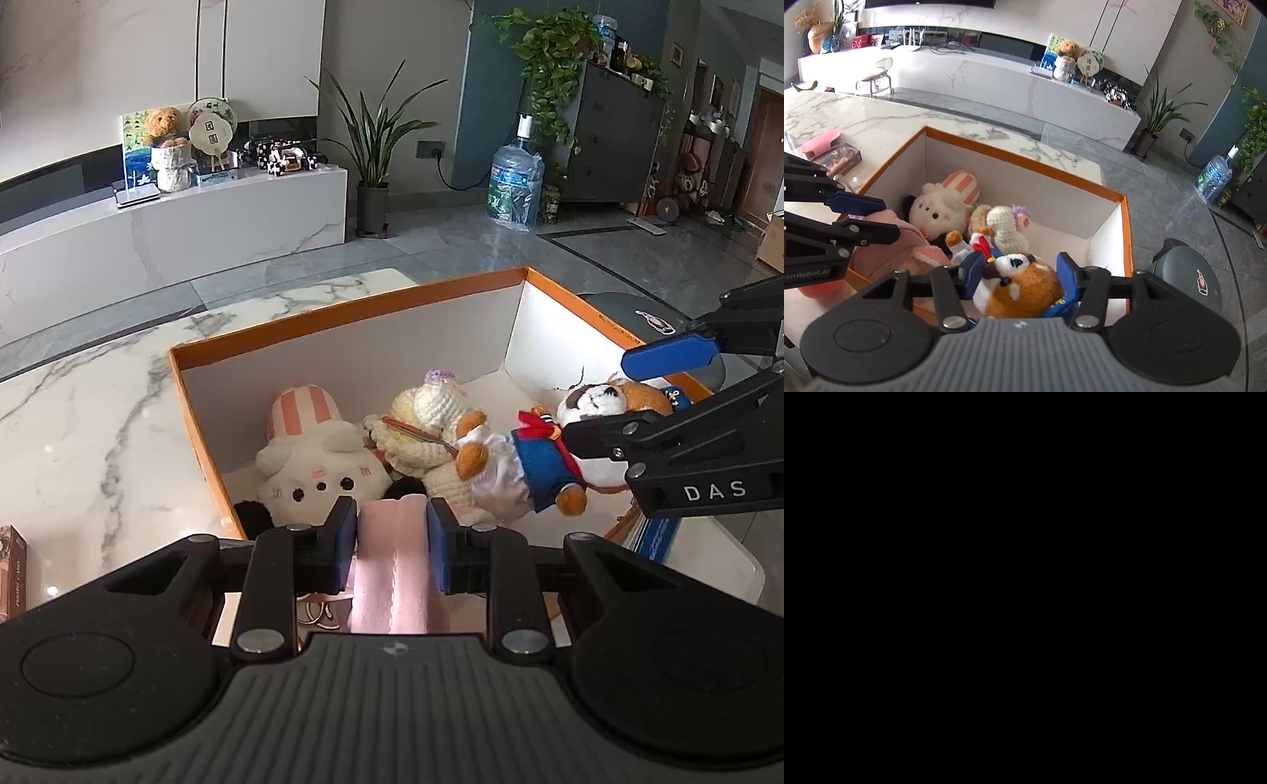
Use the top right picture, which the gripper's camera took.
In terms of distance from the camera, by what margin does the spot at (x=906, y=42) exceed the furry dog plush at (x=1023, y=286)?
[A] 1.71 m [B] 3.72 m [C] 1.16 m [D] 2.52 m

[C] 1.16 m

Along the viewing direction, how far away is the spot at (x=1003, y=49)?
[A] 1.40 m [B] 2.05 m

[A] 1.40 m

Say the depth of the spot at (x=1008, y=81).
[A] 2.01 m [B] 1.32 m

[B] 1.32 m

I'd like to know which is nearer the camera: the spot at (x=886, y=105) or the spot at (x=904, y=70).
[A] the spot at (x=904, y=70) [B] the spot at (x=886, y=105)

[B] the spot at (x=886, y=105)

Which is the more faraway one, the spot at (x=1157, y=197) or the spot at (x=893, y=105)?
[A] the spot at (x=893, y=105) [B] the spot at (x=1157, y=197)

[B] the spot at (x=1157, y=197)

Please give distance of the spot at (x=906, y=42) from the furry dog plush at (x=1023, y=286).
[A] 0.41 m [B] 4.35 m [C] 1.99 m [D] 0.91 m

[C] 1.99 m

